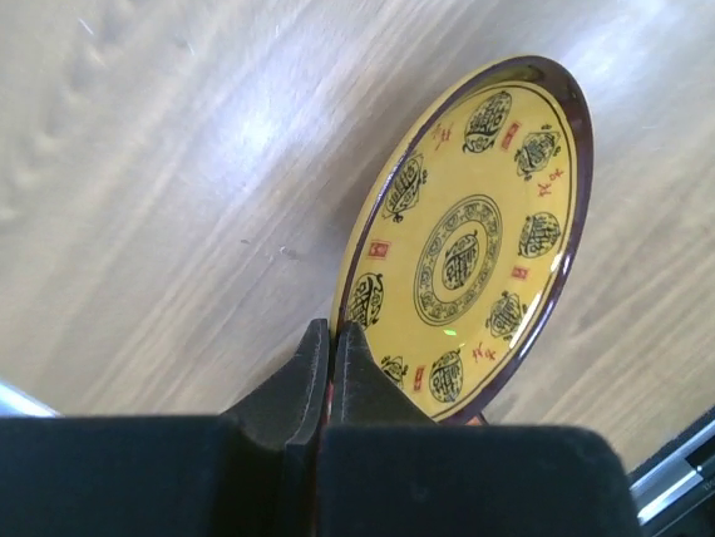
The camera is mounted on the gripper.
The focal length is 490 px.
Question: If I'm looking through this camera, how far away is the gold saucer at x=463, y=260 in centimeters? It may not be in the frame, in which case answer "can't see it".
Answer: 19.5 cm, roughly.

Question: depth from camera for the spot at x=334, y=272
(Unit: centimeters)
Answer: Approximately 26.5 cm.

